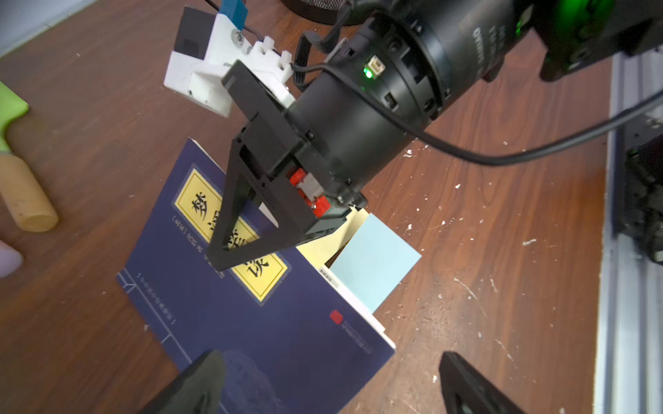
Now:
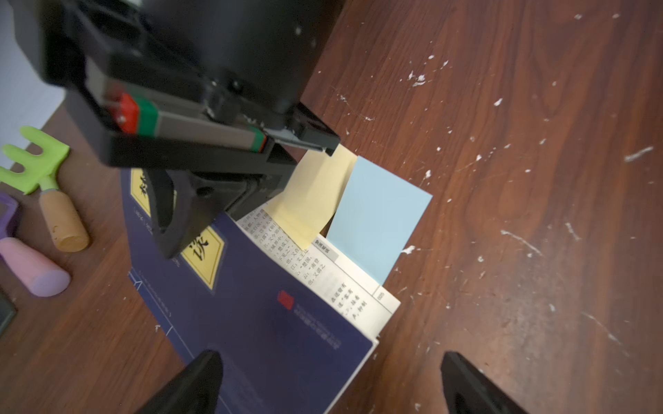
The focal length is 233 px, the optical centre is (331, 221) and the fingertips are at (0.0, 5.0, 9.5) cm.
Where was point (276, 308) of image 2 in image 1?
[324, 322]
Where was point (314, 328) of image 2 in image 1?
[354, 338]
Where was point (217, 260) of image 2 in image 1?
[275, 279]
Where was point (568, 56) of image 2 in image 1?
[498, 167]
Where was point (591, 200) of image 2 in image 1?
[504, 266]
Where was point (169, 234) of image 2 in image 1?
[238, 254]
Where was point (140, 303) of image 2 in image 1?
[124, 300]
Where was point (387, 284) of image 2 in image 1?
[378, 309]
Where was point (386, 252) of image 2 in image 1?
[381, 286]
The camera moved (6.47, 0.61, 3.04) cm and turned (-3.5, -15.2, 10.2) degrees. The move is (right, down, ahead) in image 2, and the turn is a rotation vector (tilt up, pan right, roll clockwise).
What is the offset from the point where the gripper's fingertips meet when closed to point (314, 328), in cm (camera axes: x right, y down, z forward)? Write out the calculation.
In image 1: (354, 338)
Lens distortion: small
Corrected for the turn = (354, 338) rotated by (3.5, 15.2, -10.2) degrees = (439, 317)
Disparity in x = 439 − 314 = 125 px
Pixels from centre = 439 − 331 = 108 px
Depth = (focal length × move right − pixels from centre × move ahead) / disparity = (233 × 6.47 − 108 × 3.04) / 125 = (1507.51 − 328.32) / 125 = 1179.19 / 125 = 9.4 cm
Right of the camera ≈ -0.7 cm
Down from the camera ≈ 4.0 cm
Offset = (right, down, depth) − fingertips = (-0.7, 4.0, 9.4) − (0.0, 5.0, 9.5) = (-0.7, -1.0, -0.1) cm
Would the fingertips close on that exact spot? yes
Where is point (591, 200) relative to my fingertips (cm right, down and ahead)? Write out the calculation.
In image 1: (504, 266)
Lens distortion: small
Corrected for the turn = (504, 266) rotated by (3.5, 15.2, -10.2) degrees = (631, 216)
Disparity in x = 631 − 591 = 40 px
Pixels from centre = 631 − 331 = 300 px
Depth = (focal length × move right − pixels from centre × move ahead) / disparity = (233 × 6.47 − 300 × 3.04) / 40 = (1507.51 − 912) / 40 = 595.51 / 40 = 14.9 cm
Right of the camera = (x − centre x) × depth / focal length = (591 − 331) × 14.9 / 233 = 16.6 cm
Down from the camera = (y − centre y) × depth / focal length = (200 − 221) × 14.9 / 233 = -1.3 cm
Offset = (right, down, depth) − fingertips = (16.6, -1.3, 14.9) − (0.0, 5.0, 9.5) = (16.6, -6.3, 5.4) cm
Would the fingertips close on that exact spot? no
